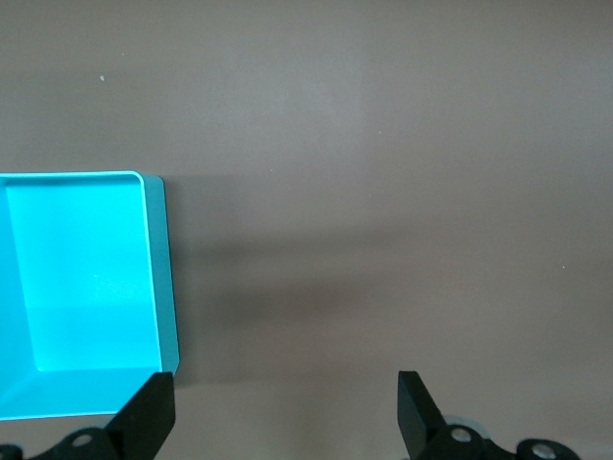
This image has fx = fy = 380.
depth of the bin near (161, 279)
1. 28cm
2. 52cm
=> 2
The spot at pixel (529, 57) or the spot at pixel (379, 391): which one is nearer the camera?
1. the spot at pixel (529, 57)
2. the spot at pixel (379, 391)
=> 1
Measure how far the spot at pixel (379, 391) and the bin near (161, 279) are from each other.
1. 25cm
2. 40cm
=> 2
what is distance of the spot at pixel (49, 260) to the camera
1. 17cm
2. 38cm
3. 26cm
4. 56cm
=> 4
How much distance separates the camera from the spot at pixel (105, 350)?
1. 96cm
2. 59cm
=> 2
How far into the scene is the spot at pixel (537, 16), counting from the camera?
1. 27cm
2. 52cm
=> 2
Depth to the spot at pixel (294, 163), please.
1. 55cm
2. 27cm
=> 1
